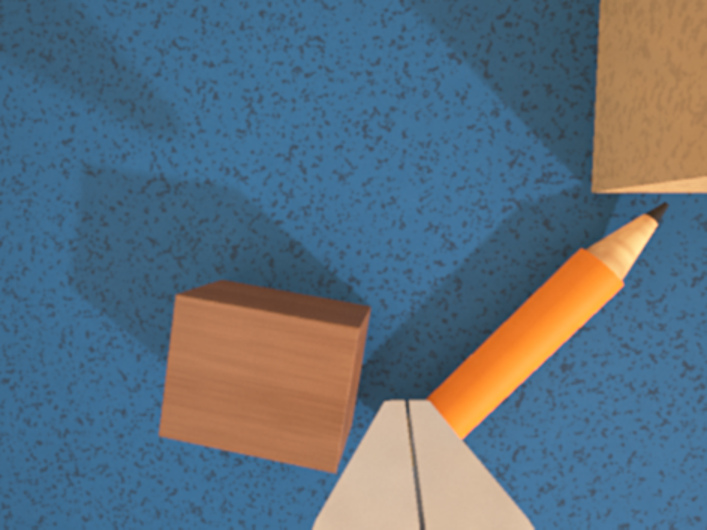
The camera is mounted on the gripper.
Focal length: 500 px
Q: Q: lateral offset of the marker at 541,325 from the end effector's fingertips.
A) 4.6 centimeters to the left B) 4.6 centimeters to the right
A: B
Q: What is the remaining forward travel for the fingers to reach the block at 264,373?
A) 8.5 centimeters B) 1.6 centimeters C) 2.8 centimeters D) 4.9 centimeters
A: C
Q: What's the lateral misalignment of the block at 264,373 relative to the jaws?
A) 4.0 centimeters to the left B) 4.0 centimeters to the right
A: A
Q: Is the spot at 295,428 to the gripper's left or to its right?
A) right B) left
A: B
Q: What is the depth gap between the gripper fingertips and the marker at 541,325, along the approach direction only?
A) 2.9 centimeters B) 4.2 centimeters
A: B
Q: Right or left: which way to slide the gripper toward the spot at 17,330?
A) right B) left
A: B
